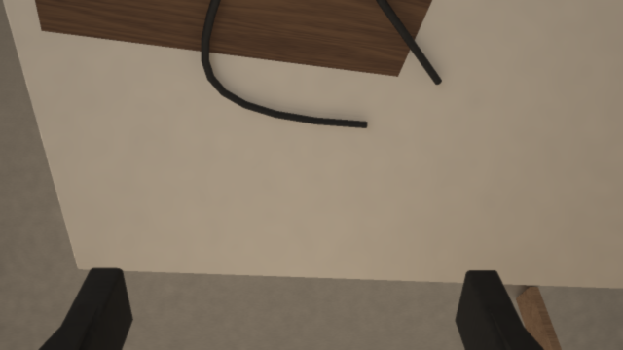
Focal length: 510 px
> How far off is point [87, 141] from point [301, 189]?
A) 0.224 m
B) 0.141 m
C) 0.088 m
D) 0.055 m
A)
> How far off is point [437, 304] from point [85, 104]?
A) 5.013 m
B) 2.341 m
B)
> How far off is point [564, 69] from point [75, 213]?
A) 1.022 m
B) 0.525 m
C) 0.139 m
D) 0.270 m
B)
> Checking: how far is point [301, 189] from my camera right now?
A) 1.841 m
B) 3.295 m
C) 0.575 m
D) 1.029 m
C)
